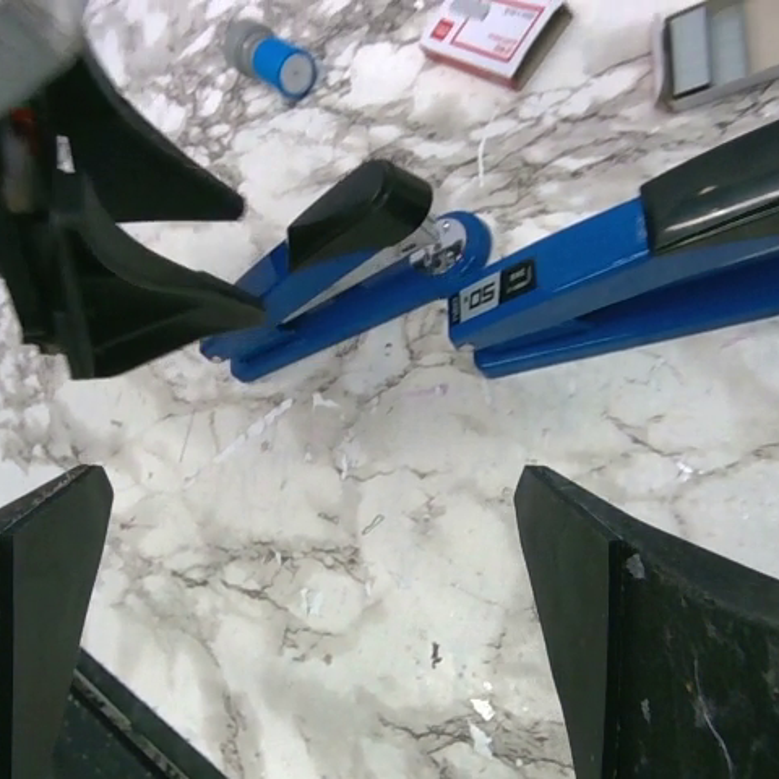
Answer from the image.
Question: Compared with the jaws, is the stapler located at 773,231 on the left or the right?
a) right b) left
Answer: a

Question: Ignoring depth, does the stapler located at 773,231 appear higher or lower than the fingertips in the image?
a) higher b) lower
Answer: a

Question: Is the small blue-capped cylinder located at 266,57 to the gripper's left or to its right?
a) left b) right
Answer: a

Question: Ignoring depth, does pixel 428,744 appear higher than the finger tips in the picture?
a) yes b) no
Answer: b

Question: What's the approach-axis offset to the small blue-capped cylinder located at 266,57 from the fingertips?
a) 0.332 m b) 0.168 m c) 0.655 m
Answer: a

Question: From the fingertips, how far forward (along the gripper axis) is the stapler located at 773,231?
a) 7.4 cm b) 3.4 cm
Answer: a

